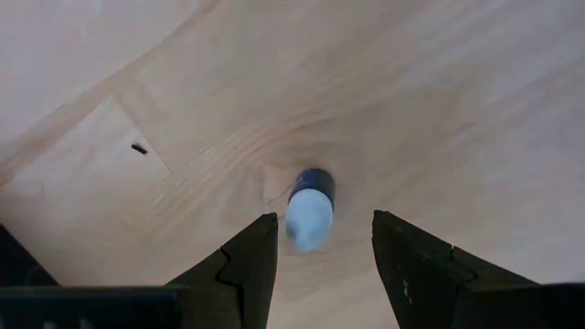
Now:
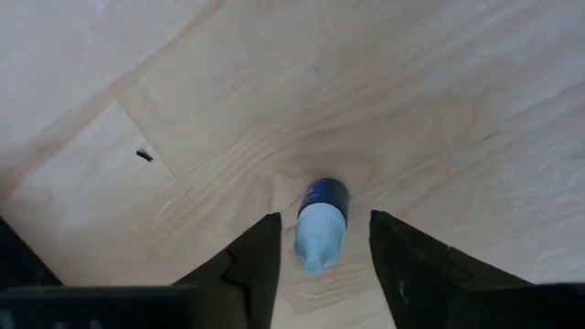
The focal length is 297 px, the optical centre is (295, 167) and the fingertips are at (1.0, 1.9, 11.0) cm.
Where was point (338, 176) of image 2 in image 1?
[325, 166]
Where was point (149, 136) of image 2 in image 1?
[144, 130]
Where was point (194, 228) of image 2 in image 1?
[188, 220]
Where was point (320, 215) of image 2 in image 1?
[309, 201]
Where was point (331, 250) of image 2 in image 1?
[319, 234]
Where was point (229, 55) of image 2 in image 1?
[221, 54]
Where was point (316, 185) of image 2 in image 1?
[305, 174]
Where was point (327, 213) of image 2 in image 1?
[315, 199]
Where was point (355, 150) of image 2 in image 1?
[341, 141]
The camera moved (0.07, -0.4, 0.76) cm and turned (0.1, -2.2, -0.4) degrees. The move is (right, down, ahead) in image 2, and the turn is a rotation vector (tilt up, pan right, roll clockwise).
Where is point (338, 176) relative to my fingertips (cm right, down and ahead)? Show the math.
Same point in image 1: (325, 166)
Lens distortion: small
With the camera's turn undone = (325, 166) rotated by (-0.1, 2.2, 0.4) degrees = (337, 167)
Disparity in y = 167 - 176 = -9 px, too small to triangulate
Estimated depth: about 13.1 cm
Right of the camera = (x - centre x) * depth / focal length = (338 - 295) * 13.1 / 297 = 1.9 cm
Down from the camera = (y - centre y) * depth / focal length = (176 - 167) * 13.1 / 297 = 0.4 cm
From the fingertips = (right, down, depth) - fingertips = (1.9, 0.4, 13.1) - (1.0, 1.9, 11.0) = (0.9, -1.5, 2.1) cm
Between the fingers? no
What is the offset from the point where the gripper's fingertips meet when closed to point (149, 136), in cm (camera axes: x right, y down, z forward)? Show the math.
Same point in image 1: (144, 130)
Lens distortion: small
With the camera's turn undone = (144, 130) rotated by (-0.1, 2.2, 0.4) degrees = (158, 130)
Disparity in x = 158 - 149 = 9 px, too small to triangulate
Estimated depth: about 14.5 cm
Right of the camera = (x - centre x) * depth / focal length = (149 - 295) * 14.5 / 297 = -7.1 cm
Down from the camera = (y - centre y) * depth / focal length = (136 - 167) * 14.5 / 297 = -1.5 cm
From the fingertips = (right, down, depth) - fingertips = (-7.1, -1.5, 14.5) - (1.0, 1.9, 11.0) = (-8.1, -3.4, 3.5) cm
Between the fingers? no
